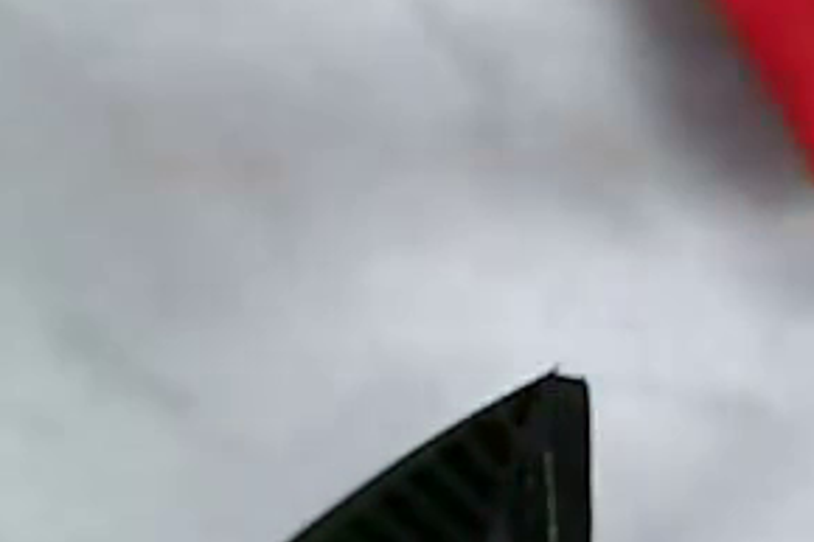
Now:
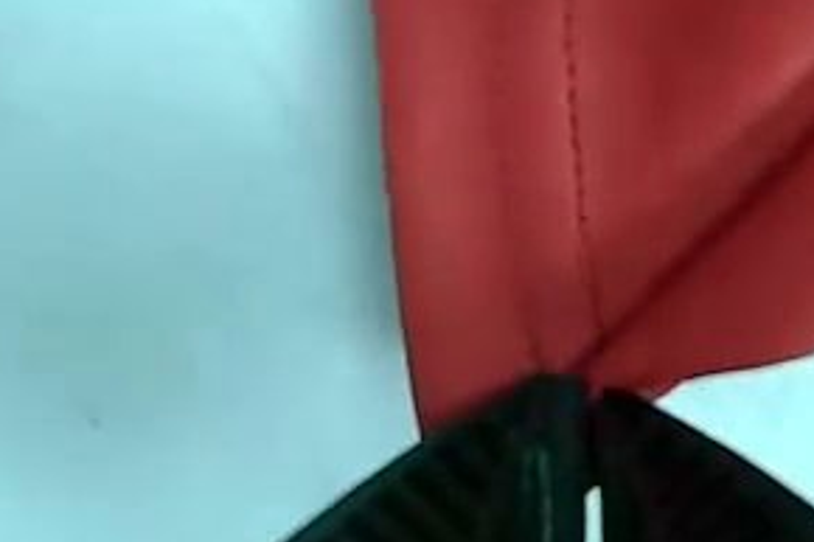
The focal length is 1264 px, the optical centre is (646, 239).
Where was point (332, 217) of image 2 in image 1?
hidden
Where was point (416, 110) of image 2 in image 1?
hidden
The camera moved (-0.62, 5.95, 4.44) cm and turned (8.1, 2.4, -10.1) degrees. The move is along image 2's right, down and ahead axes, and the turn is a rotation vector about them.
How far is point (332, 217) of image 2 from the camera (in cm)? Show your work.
Match in image 1: hidden, so can't triangulate
Estimated depth ≈ 14.0 cm
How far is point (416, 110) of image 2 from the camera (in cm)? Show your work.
Match in image 1: hidden, so can't triangulate
Estimated depth ≈ 13.1 cm
